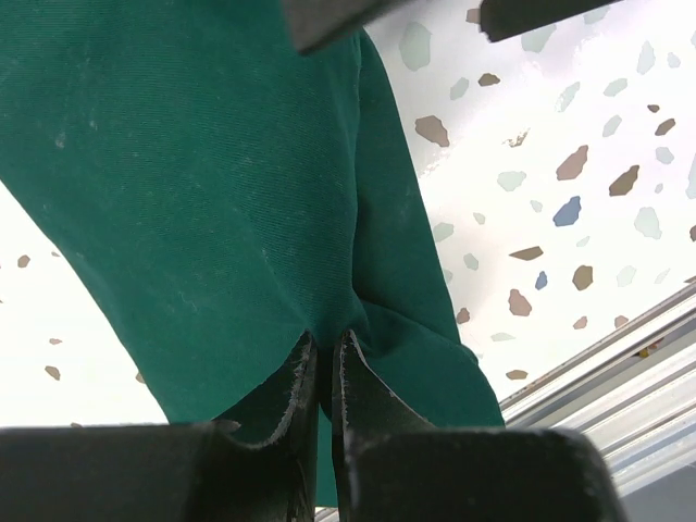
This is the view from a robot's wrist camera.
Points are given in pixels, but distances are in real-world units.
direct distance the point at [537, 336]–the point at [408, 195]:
129 mm
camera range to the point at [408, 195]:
212 mm
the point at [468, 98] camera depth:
212 mm
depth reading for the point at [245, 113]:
131 mm
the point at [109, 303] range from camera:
213 mm
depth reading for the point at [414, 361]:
172 mm
